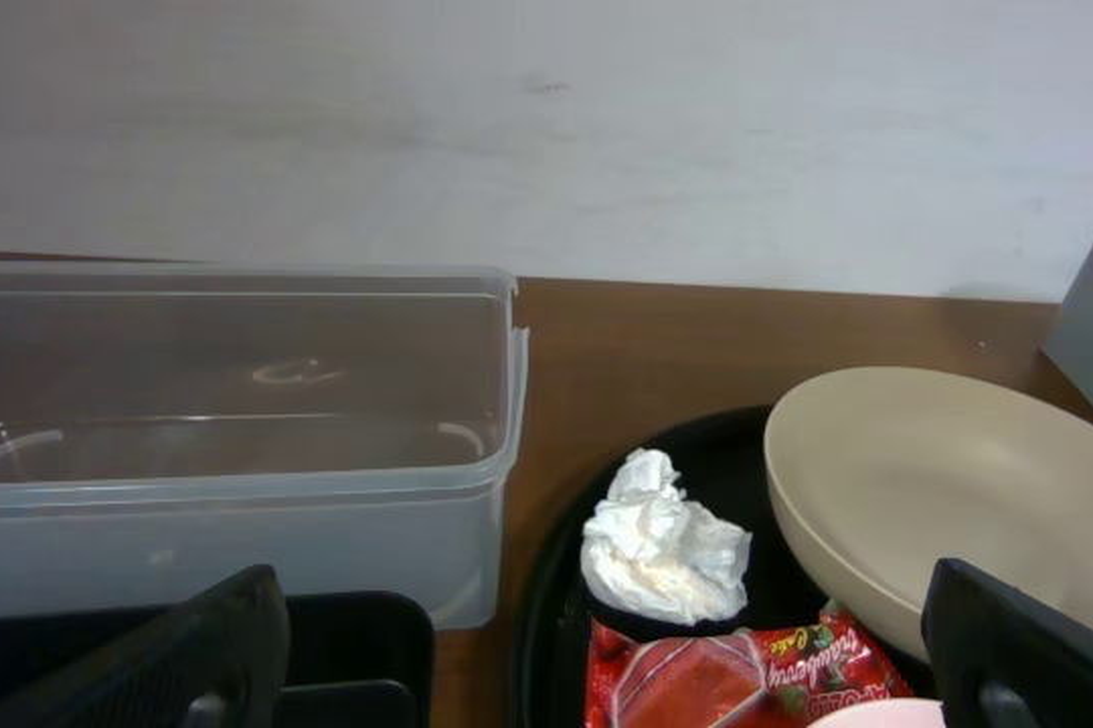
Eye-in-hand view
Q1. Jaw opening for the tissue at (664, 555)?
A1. about 3.0 in

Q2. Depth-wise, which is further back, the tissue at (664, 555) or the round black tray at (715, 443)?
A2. the round black tray

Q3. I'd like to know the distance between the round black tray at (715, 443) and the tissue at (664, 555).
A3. about 4.9 in

